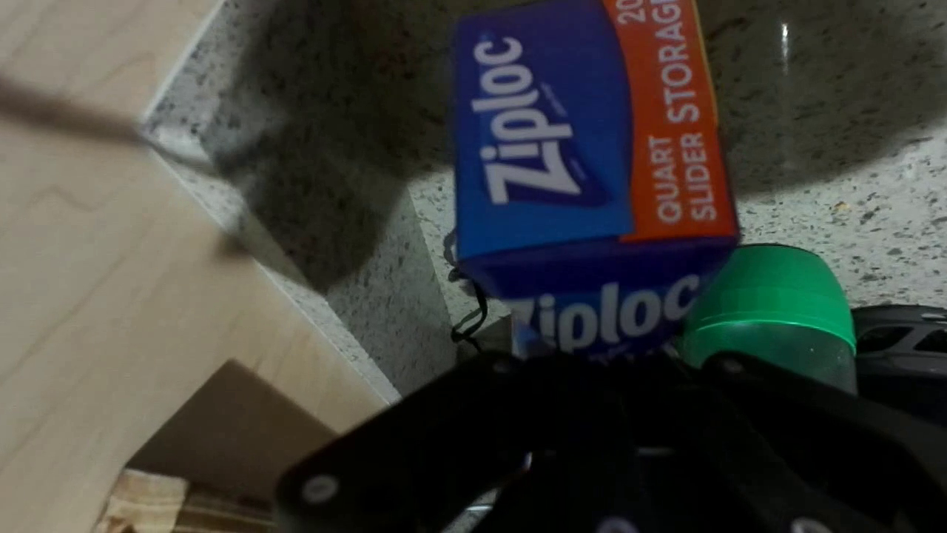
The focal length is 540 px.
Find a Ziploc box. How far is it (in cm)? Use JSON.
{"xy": [600, 232], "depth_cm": 9.3}
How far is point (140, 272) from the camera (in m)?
0.164
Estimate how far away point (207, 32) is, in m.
0.172
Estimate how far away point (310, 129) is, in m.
0.211
